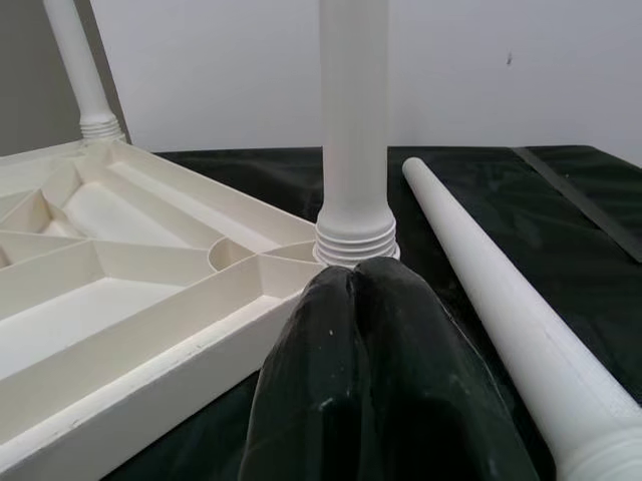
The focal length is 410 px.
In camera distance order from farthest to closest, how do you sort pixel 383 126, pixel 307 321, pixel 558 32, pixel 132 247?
pixel 558 32
pixel 132 247
pixel 383 126
pixel 307 321

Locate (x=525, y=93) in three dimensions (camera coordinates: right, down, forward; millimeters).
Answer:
(248, -167, 491)

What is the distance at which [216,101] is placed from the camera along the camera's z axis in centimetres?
54.3

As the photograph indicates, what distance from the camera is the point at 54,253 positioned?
0.24 m

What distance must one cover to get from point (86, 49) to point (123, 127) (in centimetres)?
10.5

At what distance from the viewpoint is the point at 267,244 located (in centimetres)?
27.9

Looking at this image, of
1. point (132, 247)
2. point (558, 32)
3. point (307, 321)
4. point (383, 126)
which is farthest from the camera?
point (558, 32)

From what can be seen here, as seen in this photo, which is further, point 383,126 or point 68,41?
point 68,41

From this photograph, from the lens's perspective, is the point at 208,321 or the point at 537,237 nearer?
the point at 208,321

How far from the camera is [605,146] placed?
49.7cm

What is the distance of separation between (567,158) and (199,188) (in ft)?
1.41

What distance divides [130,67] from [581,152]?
0.58m

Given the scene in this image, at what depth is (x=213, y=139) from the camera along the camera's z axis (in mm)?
564

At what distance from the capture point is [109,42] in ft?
1.71

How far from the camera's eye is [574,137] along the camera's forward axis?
500mm

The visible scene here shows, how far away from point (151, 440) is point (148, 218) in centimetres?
22.3

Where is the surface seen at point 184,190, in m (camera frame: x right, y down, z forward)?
(-0.116, -0.036, 0.355)

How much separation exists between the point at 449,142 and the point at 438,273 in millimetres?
314

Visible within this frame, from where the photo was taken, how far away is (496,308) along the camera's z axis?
0.19 metres

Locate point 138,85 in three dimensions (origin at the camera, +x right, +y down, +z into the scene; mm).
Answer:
(-236, -193, 538)

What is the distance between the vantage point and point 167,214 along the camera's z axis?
1.076ft

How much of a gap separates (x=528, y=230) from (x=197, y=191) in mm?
265

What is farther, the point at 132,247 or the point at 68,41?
the point at 68,41
